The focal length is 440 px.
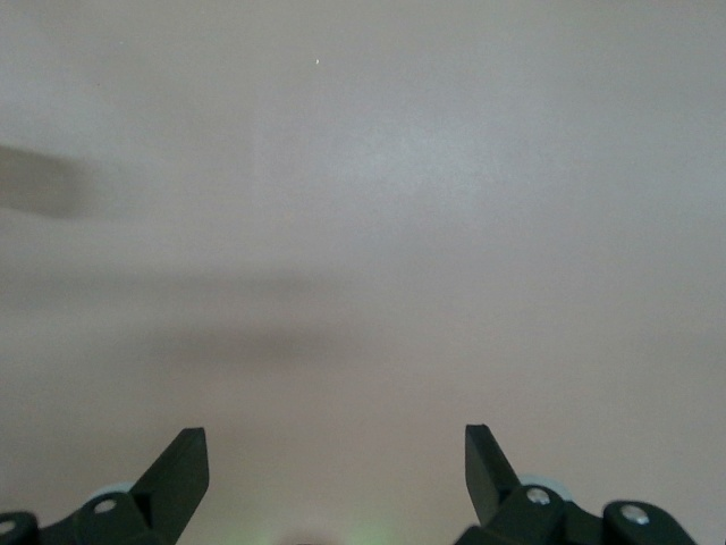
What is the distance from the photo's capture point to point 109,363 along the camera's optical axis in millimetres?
611

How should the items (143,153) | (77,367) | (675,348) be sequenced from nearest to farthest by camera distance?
(143,153) → (77,367) → (675,348)

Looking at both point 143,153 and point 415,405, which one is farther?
point 415,405

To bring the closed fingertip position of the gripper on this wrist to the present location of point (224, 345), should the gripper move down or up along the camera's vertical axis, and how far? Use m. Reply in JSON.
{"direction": "down", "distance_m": 0.041}

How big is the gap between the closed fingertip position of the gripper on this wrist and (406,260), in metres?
0.461

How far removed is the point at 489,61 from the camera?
580mm

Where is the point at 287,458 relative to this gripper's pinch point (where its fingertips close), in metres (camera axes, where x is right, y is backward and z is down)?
(-0.105, -0.483, 0.212)

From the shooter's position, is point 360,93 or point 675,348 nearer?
point 360,93

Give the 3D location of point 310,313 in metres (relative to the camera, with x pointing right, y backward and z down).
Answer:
(-0.078, -0.617, 0.056)

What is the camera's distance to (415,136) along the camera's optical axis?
58.9cm

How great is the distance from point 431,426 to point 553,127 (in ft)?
1.505

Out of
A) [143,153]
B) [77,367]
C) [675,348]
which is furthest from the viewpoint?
[675,348]

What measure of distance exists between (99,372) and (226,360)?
7.03 inches

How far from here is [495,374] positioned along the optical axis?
646 millimetres

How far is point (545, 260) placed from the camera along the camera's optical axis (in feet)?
2.050

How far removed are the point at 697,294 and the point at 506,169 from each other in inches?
13.67

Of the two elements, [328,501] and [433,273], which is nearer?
[433,273]

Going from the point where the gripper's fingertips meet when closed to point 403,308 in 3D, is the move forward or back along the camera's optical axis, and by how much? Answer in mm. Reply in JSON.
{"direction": "forward", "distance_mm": 460}

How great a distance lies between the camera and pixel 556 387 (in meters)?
0.655

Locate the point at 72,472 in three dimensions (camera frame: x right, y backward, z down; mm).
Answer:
(-427, -632, 289)

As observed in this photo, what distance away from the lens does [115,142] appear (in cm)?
56.8

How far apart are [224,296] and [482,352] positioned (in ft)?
1.238

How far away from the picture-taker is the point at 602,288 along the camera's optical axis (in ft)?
2.087

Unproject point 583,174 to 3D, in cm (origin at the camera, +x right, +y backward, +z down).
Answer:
(30.4, -60.9, -14.0)

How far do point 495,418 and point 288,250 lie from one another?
39.4 centimetres

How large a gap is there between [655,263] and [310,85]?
0.549m

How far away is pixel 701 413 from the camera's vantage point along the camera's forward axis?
2.212ft
